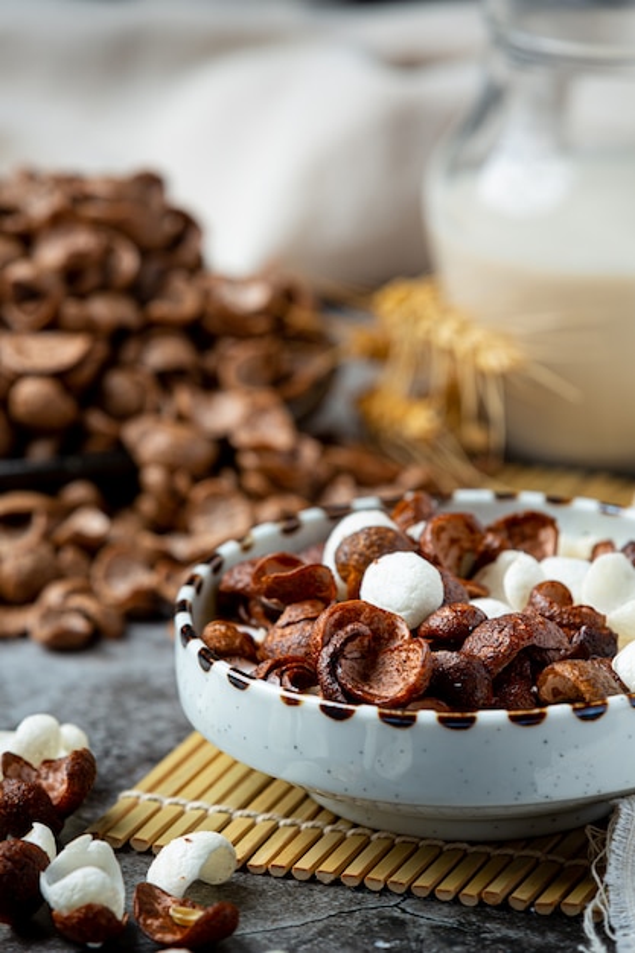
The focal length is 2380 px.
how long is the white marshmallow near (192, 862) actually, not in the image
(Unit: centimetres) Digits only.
2.3

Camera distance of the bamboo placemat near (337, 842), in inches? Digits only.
24.6

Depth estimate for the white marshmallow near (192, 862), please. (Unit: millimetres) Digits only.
592

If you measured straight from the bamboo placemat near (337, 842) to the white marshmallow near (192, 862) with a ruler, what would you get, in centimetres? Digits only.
4.8

